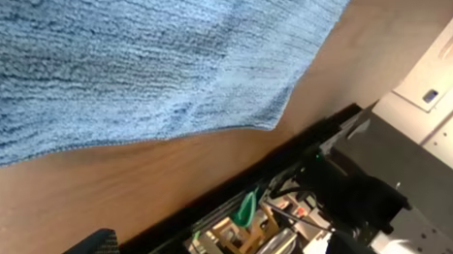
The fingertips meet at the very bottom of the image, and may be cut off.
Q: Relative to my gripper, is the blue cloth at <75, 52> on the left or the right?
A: For the blue cloth at <75, 52>, it's left.
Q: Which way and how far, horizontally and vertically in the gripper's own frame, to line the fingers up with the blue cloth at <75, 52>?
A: Move the gripper 59 mm to the left and 45 mm up.
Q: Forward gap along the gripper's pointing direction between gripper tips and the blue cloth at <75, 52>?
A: It's 60 mm.
